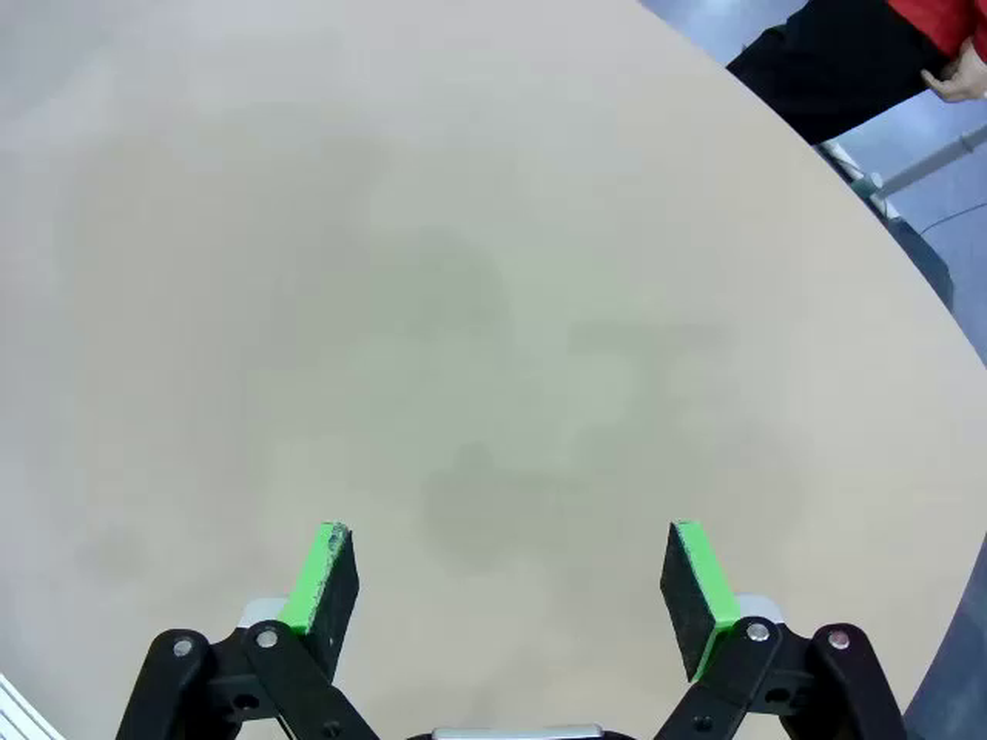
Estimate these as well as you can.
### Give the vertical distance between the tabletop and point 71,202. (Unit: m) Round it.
0.00 m

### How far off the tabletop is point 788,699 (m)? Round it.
0.18 m

